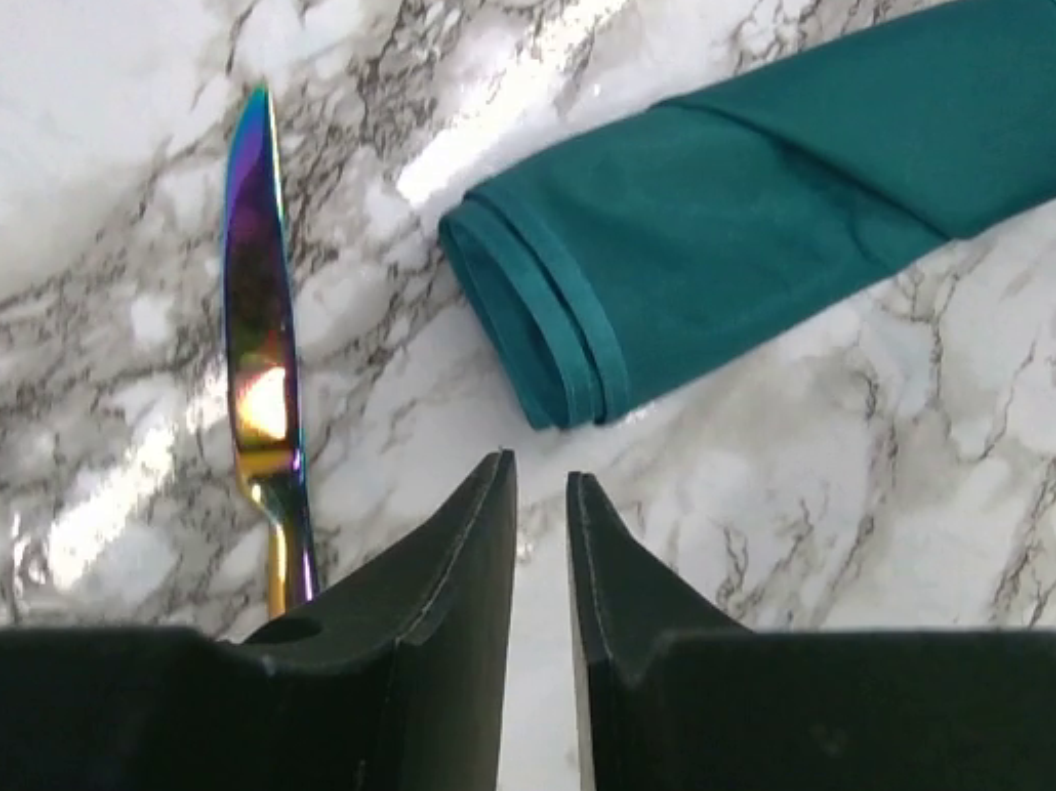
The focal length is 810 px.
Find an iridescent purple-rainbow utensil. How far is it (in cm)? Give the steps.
Pixel: (261, 369)
Edge pixels: (227, 355), (294, 348)
Size in pixels = sqrt((294 - 227)^2 + (355 - 348)^2) = 67 px
Real size ≈ 1.9 cm
Distance from the camera = focal length * real size / size in pixels = 810 * 1.9 / 67 = 23.0 cm
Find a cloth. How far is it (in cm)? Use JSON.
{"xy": [671, 236], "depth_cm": 24.2}
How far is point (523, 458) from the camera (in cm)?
25.8
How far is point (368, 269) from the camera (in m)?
0.24
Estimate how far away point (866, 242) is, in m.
0.27
